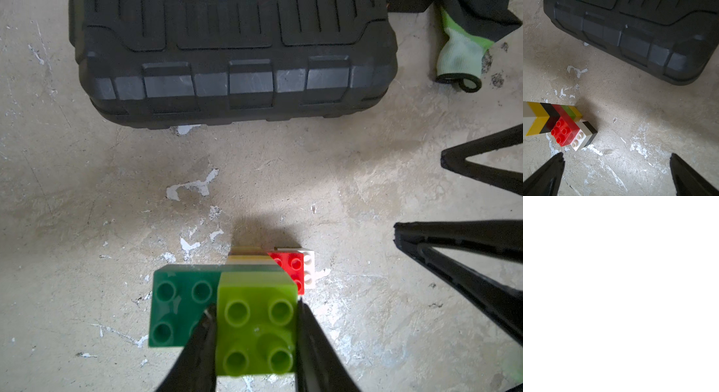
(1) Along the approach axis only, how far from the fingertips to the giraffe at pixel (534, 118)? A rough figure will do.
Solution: Around 2 inches
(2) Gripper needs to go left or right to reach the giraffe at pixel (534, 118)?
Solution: Left
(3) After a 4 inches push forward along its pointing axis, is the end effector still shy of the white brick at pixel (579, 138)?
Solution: No
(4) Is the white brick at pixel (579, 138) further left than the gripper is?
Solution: Yes
